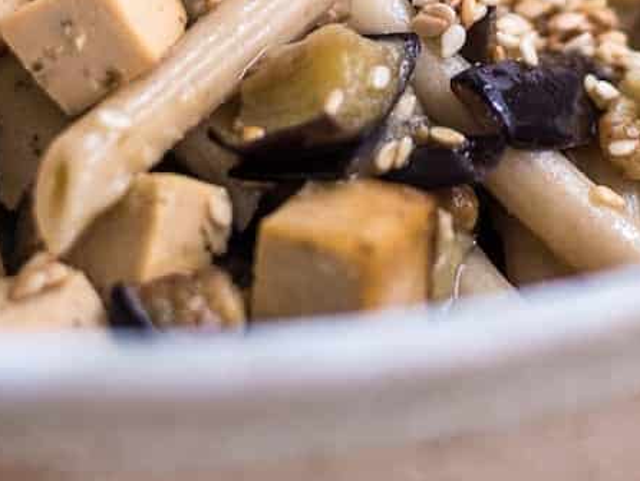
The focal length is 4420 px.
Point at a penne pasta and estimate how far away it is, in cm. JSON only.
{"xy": [184, 83], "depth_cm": 48.9}
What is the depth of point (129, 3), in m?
0.493
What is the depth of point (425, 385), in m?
0.414
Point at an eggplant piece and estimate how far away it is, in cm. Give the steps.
Position in the image: (322, 92)
Edges: (238, 150), (416, 38)
Size in the image = sqrt((416 - 238)^2 + (150 - 38)^2) = 210 px
True size: about 2.4 cm
Distance from the camera = focal length * true size / size in the image = 4420 * 2.4 / 210 = 50.5 cm
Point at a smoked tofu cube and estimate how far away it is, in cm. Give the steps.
Position in the image: (342, 250)
Edges: (253, 276), (434, 224)
Size in the image = sqrt((434 - 253)^2 + (276 - 224)^2) = 188 px
True size: about 2.0 cm
Distance from the camera = focal length * true size / size in the image = 4420 * 2.0 / 188 = 47.0 cm
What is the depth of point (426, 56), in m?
0.510
